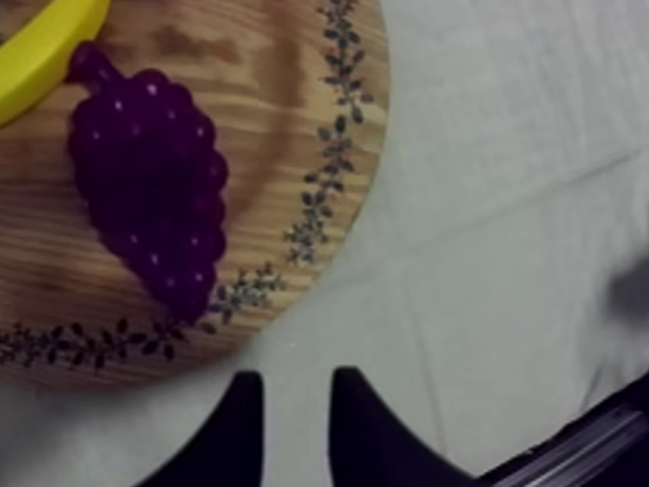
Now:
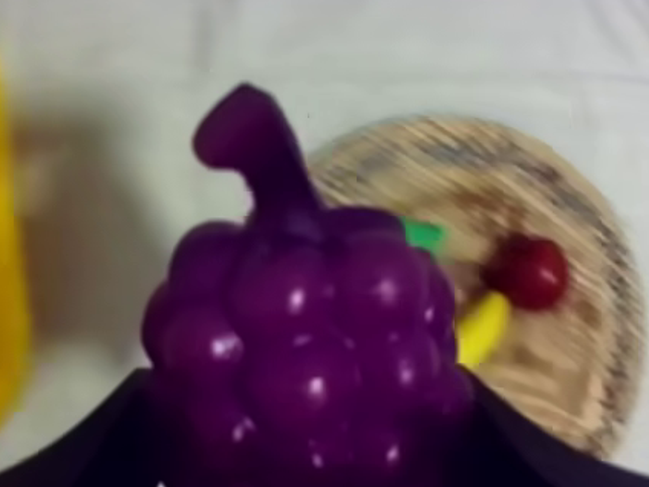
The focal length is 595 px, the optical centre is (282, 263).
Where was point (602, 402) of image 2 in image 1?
[331, 79]
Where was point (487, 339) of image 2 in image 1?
[74, 17]
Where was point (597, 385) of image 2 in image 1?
[315, 58]
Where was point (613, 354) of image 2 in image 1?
[325, 12]
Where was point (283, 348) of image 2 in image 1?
moved
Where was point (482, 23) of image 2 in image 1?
out of view
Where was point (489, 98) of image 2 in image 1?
out of view
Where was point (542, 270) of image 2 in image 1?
out of view
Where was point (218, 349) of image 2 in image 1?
moved
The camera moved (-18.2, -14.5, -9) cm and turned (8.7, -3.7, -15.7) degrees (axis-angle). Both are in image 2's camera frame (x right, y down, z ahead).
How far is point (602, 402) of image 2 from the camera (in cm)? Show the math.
Match in image 1: (331, 79)
Lens distortion: too large to triangulate
Estimated depth ≈ 40.2 cm
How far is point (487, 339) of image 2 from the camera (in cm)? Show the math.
Match in image 1: (74, 17)
Lens distortion: too large to triangulate
Estimated depth ≈ 36.1 cm
